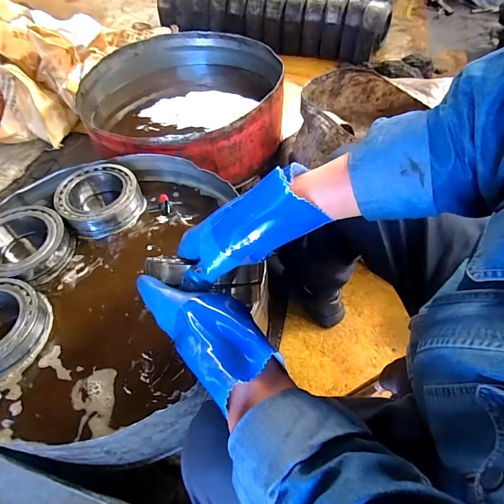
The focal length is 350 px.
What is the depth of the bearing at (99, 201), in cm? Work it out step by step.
Opposite edges: (61, 218), (138, 181)
Physical size ≈ 18.2 cm
Size in pixels = √((138 - 61)² + (218 - 181)²) = 85 px
Distance = focal length × physical size / size in pixels = 350 × 18.2 / 85 = 74.9 cm
